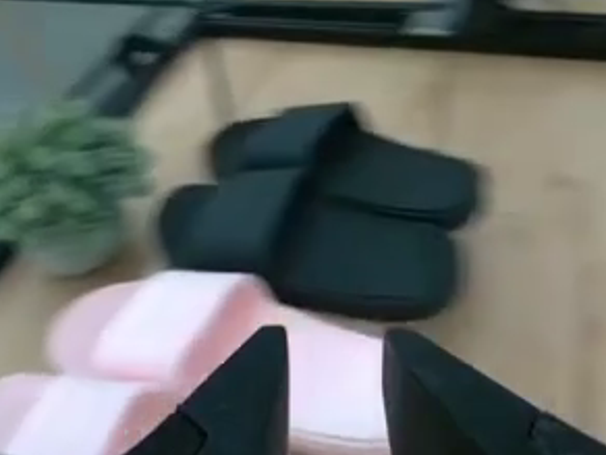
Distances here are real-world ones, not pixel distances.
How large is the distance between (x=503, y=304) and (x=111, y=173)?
32.1cm

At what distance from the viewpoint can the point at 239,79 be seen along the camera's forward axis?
0.800 m

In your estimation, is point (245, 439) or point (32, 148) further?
point (32, 148)

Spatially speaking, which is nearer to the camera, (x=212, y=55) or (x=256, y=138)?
(x=256, y=138)

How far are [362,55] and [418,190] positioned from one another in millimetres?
345

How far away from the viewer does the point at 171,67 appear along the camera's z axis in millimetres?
839

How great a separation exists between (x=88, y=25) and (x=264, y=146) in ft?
8.864

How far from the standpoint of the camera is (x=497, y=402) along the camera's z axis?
7.8 cm

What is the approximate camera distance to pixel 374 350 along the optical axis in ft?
1.344

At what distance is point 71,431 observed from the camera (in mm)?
350

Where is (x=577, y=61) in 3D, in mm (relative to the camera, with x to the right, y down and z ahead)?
(302, -182, 752)

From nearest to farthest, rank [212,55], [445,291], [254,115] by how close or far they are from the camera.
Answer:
[445,291] < [254,115] < [212,55]

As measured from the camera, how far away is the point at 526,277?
535 millimetres

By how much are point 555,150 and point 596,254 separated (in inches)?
5.47

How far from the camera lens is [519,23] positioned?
2.548 feet

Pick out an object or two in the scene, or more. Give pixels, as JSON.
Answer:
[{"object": "pink slides", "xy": [212, 354]}]

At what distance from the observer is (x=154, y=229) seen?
51.3cm

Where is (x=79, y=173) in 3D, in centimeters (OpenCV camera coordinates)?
(-16.9, -4.1, 50.3)
